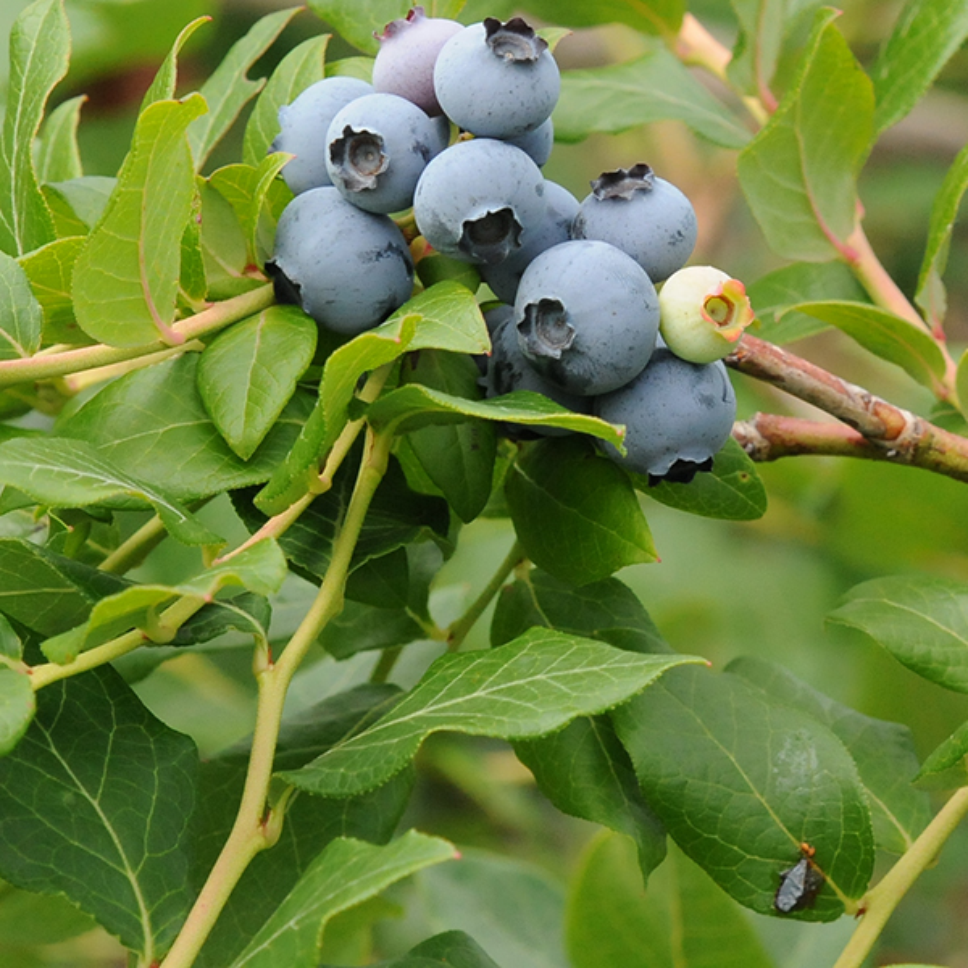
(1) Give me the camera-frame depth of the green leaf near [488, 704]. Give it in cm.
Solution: 20.3 centimetres.
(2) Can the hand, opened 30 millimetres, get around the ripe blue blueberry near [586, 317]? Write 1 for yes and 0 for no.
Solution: 1
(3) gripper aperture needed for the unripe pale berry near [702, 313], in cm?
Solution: Maybe 1.0 centimetres.
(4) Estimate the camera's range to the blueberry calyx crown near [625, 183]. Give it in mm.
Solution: 214 millimetres from the camera.
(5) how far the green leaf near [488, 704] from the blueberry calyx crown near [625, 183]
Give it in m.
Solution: Straight line: 0.059 metres.
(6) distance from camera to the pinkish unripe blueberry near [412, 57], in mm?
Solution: Its depth is about 219 millimetres.
